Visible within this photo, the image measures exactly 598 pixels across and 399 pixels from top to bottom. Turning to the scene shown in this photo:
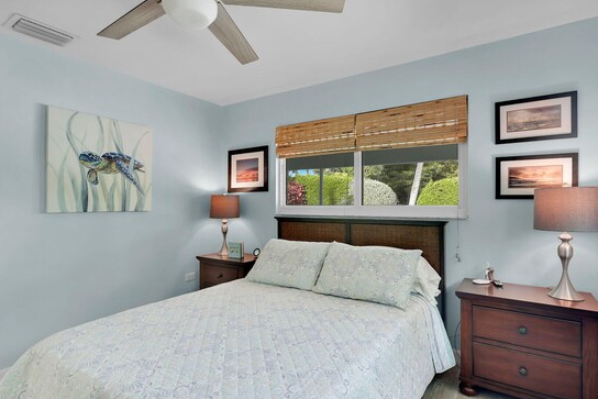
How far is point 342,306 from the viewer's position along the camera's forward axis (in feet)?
6.88

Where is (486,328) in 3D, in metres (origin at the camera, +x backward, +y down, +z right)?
(-2.10, 0.83, 1.20)

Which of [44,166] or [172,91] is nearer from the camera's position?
[44,166]

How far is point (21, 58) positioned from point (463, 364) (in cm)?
388

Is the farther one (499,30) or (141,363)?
(499,30)

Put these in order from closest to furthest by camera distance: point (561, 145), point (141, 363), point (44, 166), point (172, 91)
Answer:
point (141, 363), point (561, 145), point (44, 166), point (172, 91)

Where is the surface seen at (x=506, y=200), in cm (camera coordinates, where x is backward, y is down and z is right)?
(-238, 1, 152)

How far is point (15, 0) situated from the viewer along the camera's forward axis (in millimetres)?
2039

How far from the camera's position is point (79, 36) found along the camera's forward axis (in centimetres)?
245

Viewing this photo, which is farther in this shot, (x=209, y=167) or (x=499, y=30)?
(x=209, y=167)

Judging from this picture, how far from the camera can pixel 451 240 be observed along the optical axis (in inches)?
102

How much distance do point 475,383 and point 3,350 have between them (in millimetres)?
3337

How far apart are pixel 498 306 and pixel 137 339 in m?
2.08

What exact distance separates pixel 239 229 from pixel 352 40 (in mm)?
2408

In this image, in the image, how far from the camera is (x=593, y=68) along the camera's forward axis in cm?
213

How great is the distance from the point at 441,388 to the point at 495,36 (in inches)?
100.0

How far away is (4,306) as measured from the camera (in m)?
2.48

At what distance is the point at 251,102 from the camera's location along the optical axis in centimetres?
386

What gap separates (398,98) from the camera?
9.43ft

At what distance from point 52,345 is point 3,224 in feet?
4.75

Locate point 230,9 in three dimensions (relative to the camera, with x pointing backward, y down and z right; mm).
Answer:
(-2098, -1213, -437)

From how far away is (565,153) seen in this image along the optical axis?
7.17 feet

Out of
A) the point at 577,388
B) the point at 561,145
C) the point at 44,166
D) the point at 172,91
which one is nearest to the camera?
the point at 577,388
